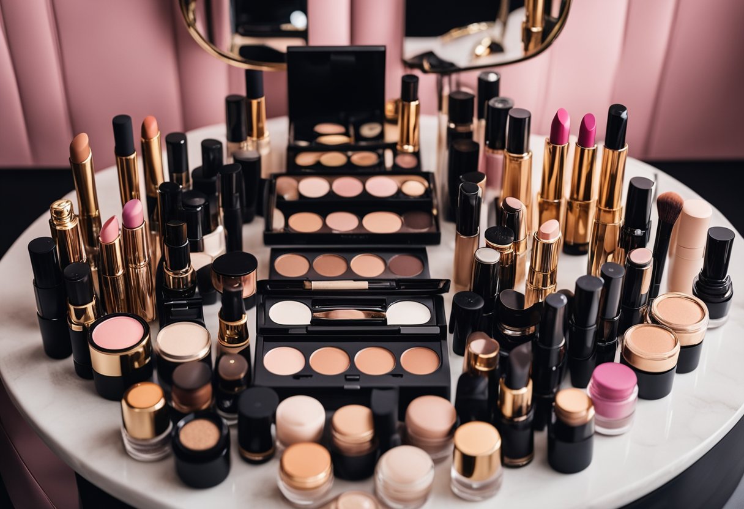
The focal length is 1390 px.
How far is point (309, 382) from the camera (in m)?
0.85
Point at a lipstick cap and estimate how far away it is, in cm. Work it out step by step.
Pixel: (464, 318)
Endpoints: (456, 353), (470, 292)
Apparent size = √((470 − 456)² + (353 − 292)²) = 63 px
Actual size ≈ 4.1 cm
Depth = focal length × actual size ÷ apparent size = 1390 × 4.1 ÷ 63 = 90.5 cm
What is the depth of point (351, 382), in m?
0.85
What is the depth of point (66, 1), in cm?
114.4
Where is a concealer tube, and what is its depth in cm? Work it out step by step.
Pixel: (610, 193)
Endpoints: (598, 274), (620, 104)
Apparent size = √((620 − 598)² + (274 − 104)²) = 171 px
Actual size ≈ 11.9 cm
Depth = focal length × actual size ÷ apparent size = 1390 × 11.9 ÷ 171 = 96.7 cm
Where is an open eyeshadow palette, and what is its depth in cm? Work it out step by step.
Pixel: (352, 341)
Endpoints: (255, 343), (445, 341)
Apparent size = √((445 − 255)² + (343 − 341)²) = 190 px
Actual size ≈ 12.3 cm
Depth = focal length × actual size ÷ apparent size = 1390 × 12.3 ÷ 190 = 90.0 cm
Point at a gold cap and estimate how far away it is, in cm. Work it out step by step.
Pixel: (144, 411)
Endpoints: (141, 382), (147, 439)
Apparent size = √((147 − 141)² + (439 − 382)²) = 57 px
Actual size ≈ 3.4 cm
Depth = focal length × actual size ÷ apparent size = 1390 × 3.4 ÷ 57 = 82.9 cm
